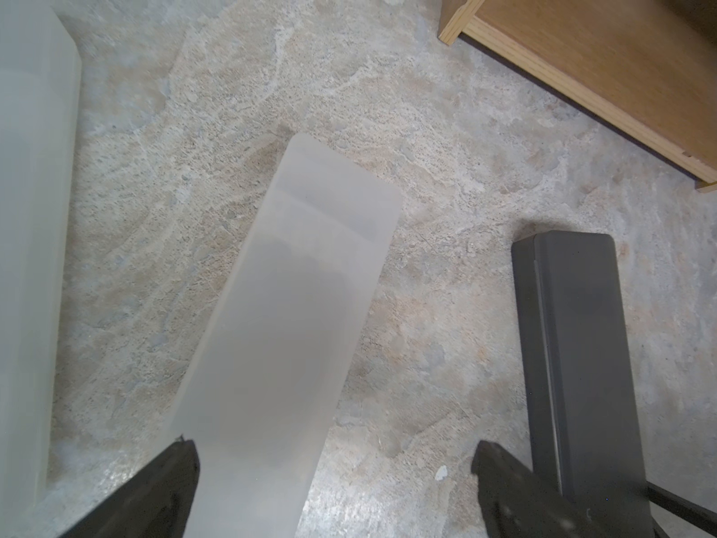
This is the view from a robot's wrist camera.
Comparing pixel x=369, y=327 and pixel x=516, y=149, the smaller distance from the camera belongs to pixel x=369, y=327.
From the camera's viewpoint, the farther of pixel x=570, y=277 and pixel x=183, y=468 is pixel x=570, y=277.
Pixel x=488, y=353 lies at roughly 7.9 inches from the camera.
